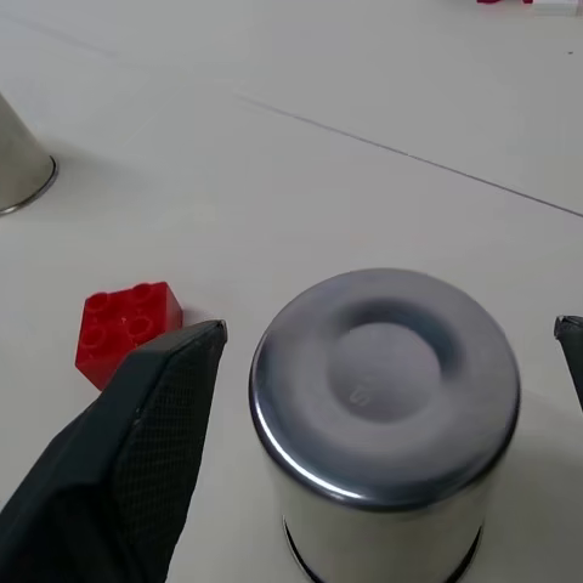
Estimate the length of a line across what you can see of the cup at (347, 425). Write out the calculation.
True size ≈ 4.7 cm
Edge pixels: (255, 425), (515, 425)
Size in the image = 515 - 255 = 260 px
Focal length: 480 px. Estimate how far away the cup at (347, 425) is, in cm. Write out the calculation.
Depth = focal length × true size / size in the image = 480 × 4.7 / 260 = 8.7 cm
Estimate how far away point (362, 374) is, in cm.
8.7
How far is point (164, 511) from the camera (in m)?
0.070
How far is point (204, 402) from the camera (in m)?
0.084
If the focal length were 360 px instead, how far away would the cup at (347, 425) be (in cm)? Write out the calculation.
Depth = focal length × true size / size in the image = 360 × 4.7 / 260 = 6.5 cm
